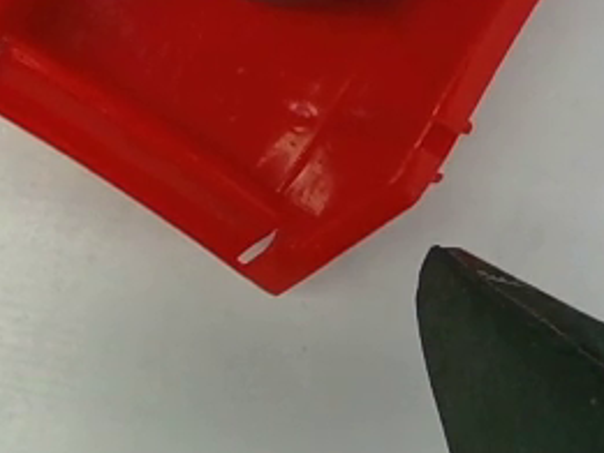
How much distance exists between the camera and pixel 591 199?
0.323 m

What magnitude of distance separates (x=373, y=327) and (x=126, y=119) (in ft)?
0.383

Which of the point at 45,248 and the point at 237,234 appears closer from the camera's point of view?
the point at 237,234

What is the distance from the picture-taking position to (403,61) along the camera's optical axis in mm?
256

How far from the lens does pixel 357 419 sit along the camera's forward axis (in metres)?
0.313

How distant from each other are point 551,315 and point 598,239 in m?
0.221

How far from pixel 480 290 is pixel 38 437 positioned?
7.96 inches

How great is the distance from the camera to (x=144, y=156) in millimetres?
244

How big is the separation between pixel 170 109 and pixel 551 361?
195 millimetres

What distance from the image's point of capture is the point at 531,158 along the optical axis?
31.6 cm

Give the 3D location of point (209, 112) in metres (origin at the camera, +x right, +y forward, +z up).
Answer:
(-0.029, 0.286, 0.036)

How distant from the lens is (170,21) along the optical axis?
27.9cm

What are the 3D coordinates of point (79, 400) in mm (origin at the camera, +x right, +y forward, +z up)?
(-72, 291, -56)

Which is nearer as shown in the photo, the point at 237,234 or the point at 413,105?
the point at 413,105

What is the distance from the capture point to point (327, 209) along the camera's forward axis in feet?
0.815

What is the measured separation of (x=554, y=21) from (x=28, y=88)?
17.6 centimetres

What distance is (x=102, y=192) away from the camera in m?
0.284

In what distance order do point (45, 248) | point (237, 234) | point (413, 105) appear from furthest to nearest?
point (45, 248)
point (237, 234)
point (413, 105)

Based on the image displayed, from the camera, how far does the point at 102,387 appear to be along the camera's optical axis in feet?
0.957

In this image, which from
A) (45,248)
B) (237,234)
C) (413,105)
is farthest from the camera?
(45,248)

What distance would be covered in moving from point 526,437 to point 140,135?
5.97 inches

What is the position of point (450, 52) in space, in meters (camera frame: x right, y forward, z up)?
(0.036, 0.231, 0.043)
